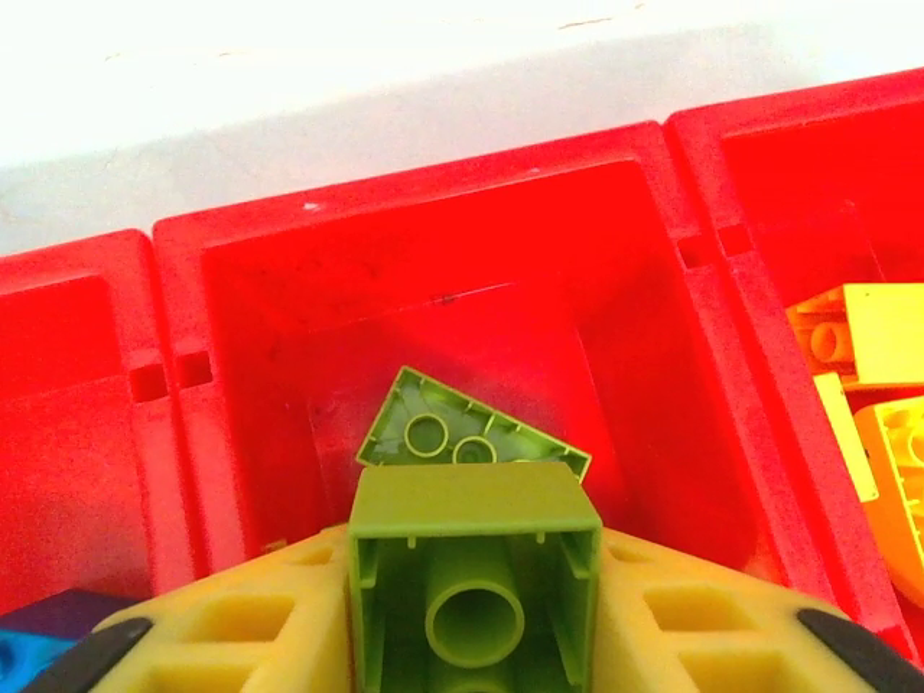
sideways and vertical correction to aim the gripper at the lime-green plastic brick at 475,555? Approximately 0.0 cm to the right and 1.3 cm up.
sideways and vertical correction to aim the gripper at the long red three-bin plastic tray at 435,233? Approximately 0.9 cm to the left and 3.5 cm up.
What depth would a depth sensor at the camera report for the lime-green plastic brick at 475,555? About 7.7 cm from the camera.
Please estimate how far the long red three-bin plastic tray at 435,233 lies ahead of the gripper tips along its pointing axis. 7.4 cm more.
